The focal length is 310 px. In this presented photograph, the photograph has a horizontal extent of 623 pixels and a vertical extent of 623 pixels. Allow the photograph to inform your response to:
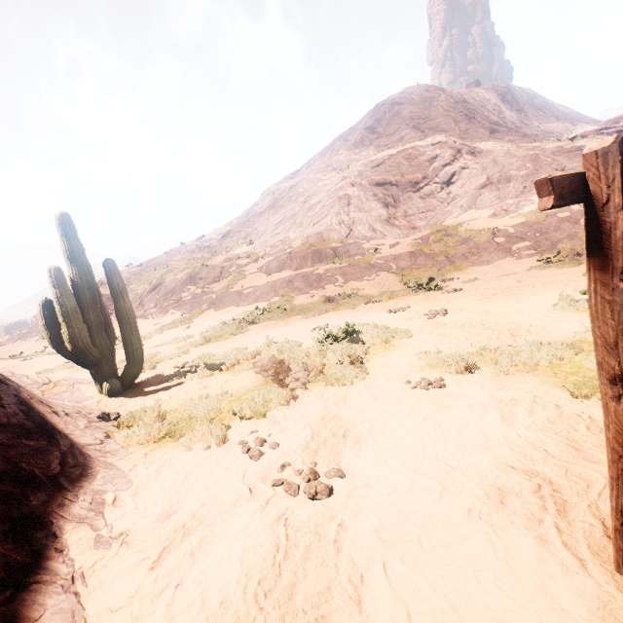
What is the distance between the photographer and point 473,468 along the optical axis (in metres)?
2.70

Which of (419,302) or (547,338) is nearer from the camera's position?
(547,338)

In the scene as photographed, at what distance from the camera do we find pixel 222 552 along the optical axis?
228 cm

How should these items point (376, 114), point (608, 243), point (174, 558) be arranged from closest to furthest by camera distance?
point (608, 243)
point (174, 558)
point (376, 114)

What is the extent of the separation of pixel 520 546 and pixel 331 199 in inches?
1059

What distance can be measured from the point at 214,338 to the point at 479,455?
428 inches

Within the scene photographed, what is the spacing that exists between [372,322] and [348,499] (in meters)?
6.45

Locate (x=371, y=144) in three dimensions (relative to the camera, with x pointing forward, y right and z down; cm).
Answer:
(3691, 709, -1978)

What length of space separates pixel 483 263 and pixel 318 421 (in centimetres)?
1438

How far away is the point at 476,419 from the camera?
3432 millimetres

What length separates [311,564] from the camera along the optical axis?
200 centimetres

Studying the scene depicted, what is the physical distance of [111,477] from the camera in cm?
341

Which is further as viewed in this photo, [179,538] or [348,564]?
[179,538]

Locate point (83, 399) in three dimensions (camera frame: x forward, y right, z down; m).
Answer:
(6.61, -4.84, 1.87)

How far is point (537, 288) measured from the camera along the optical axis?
30.2ft

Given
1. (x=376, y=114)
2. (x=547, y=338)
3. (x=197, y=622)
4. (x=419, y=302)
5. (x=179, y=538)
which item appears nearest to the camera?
(x=197, y=622)

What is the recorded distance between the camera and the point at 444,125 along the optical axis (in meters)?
34.5

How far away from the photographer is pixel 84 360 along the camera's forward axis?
6492 mm

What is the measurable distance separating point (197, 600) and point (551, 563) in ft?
7.13

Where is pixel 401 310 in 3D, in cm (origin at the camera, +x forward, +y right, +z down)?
(1004, 290, -5)

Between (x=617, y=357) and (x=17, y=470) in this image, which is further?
(x=17, y=470)

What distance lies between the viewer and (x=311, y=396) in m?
4.73

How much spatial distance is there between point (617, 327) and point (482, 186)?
961 inches
